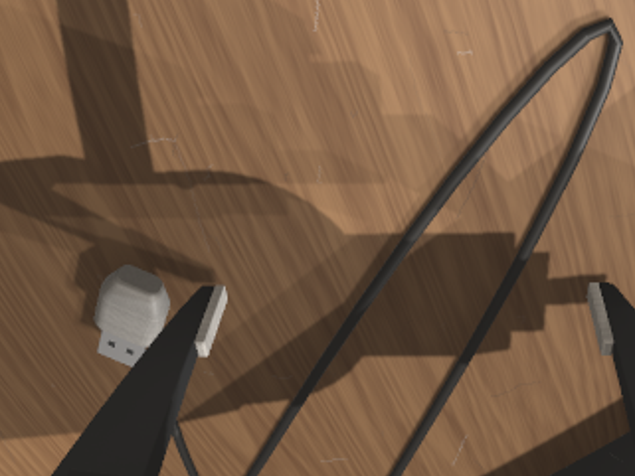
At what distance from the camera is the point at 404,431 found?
207mm

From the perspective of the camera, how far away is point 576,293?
0.172m

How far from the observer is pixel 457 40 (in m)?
0.142

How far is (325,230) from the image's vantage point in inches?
6.76

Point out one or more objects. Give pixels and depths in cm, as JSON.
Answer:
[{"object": "USB stick", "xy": [129, 313], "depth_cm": 18.2}]

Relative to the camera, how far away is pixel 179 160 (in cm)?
16.7
